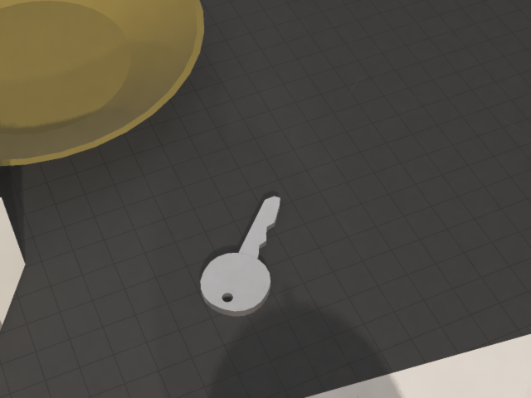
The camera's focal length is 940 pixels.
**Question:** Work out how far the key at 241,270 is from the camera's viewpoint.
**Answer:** 13.5 inches

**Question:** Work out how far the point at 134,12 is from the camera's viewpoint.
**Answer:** 16.8 inches

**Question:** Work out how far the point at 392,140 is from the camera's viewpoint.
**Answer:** 15.3 inches

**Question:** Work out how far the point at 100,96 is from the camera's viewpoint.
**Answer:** 15.7 inches

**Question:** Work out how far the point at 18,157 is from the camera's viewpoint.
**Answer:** 13.9 inches

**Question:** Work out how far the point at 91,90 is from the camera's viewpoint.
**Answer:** 15.8 inches

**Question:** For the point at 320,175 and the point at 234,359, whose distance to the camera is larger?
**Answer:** the point at 320,175

